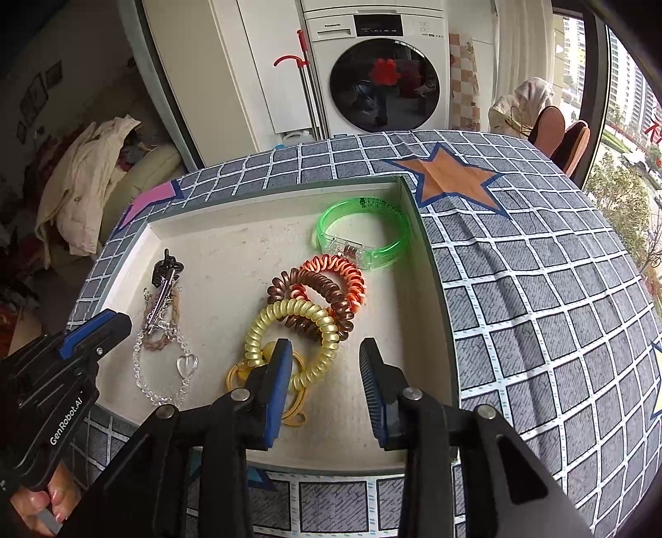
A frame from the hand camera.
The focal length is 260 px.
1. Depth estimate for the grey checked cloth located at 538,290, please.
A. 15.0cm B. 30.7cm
A
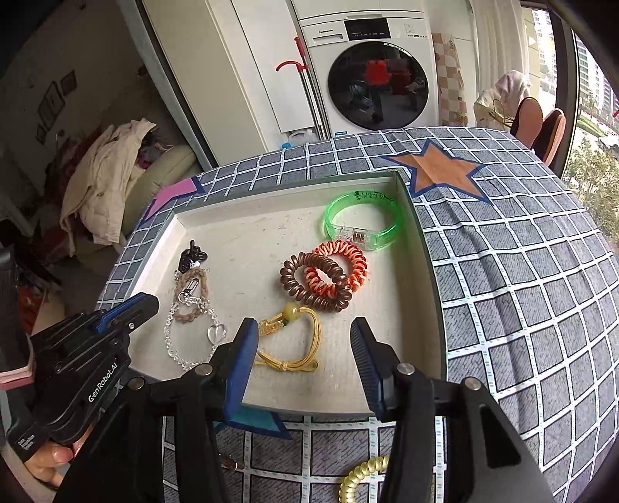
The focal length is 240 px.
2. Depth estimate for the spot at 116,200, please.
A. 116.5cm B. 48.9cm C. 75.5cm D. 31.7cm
C
